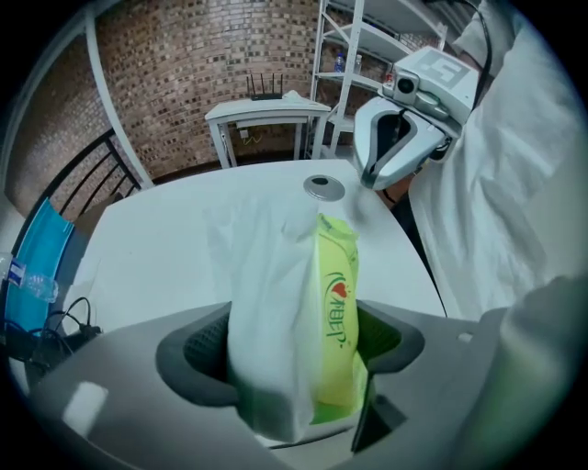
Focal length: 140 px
<question>closest to cam between the point at column 258, row 207 and the point at column 217, row 275?</question>
<answer>the point at column 217, row 275</answer>
<question>Which has the larger distance to the camera, the point at column 231, row 296 or the point at column 197, row 138?</question>
<answer>the point at column 197, row 138</answer>
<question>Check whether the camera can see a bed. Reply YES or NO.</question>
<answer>NO</answer>
<question>Compare the small round grey disc with the point at column 225, row 132: which one is closer to the camera? Don't guess: give 'None' if it isn't shown.</question>
<answer>the small round grey disc</answer>
